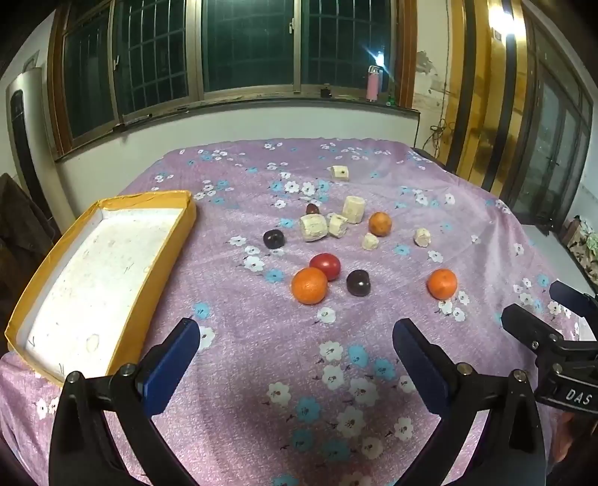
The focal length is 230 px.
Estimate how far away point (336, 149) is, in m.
0.569
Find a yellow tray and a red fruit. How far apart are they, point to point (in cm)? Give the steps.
Yellow tray: at (117, 270), depth: about 23.5 cm
Red fruit: at (327, 262), depth: about 22.8 cm
Offset across the image: about 26.7 cm
Depth offset = 23.5 - 22.8 = 0.7 cm
Total distance = sqrt(offset across the image^2 + depth offset^2) = sqrt(26.7^2 + 0.7^2) = 26.7 cm
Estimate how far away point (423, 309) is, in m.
0.206
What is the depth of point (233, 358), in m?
0.172
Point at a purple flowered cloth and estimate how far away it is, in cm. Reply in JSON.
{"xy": [291, 393], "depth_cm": 15.1}
